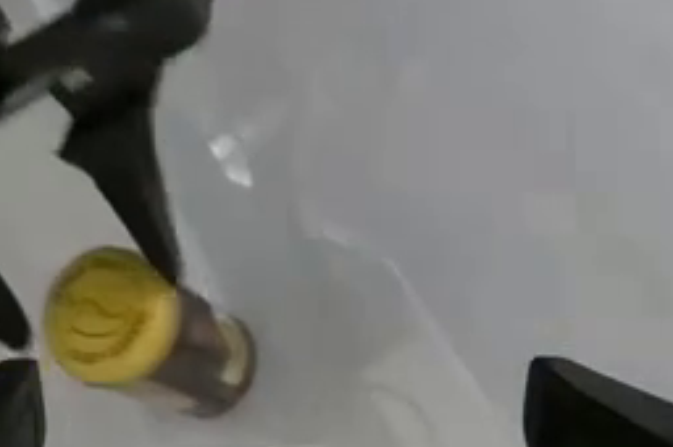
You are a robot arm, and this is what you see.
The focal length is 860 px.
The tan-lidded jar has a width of 0.04 m.
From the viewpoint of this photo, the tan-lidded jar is 0.29 m away.
